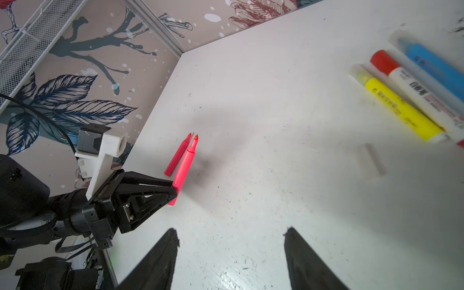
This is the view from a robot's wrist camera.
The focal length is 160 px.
- How far is it from the fingertips to the white pen at (414, 93) (centimetres)?
= 24.7
